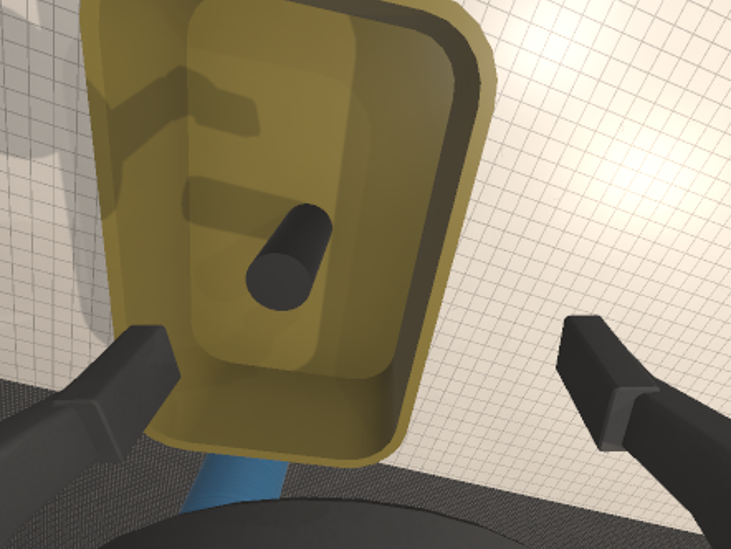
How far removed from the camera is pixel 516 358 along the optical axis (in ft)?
1.064

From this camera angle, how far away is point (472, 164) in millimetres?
183

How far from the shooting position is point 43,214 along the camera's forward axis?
0.293 metres

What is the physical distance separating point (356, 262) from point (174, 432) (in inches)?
6.08

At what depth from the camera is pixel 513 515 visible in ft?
5.465

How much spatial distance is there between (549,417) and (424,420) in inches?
4.28

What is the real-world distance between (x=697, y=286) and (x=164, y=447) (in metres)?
1.708

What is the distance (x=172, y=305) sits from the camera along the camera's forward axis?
0.929 feet

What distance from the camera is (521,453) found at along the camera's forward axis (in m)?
0.370

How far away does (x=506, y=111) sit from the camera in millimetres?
246

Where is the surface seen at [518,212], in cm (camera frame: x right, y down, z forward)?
(10.4, -4.2, 27.3)

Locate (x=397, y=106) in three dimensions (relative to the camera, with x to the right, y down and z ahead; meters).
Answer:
(0.020, -0.100, 0.247)

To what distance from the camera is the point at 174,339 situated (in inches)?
11.64
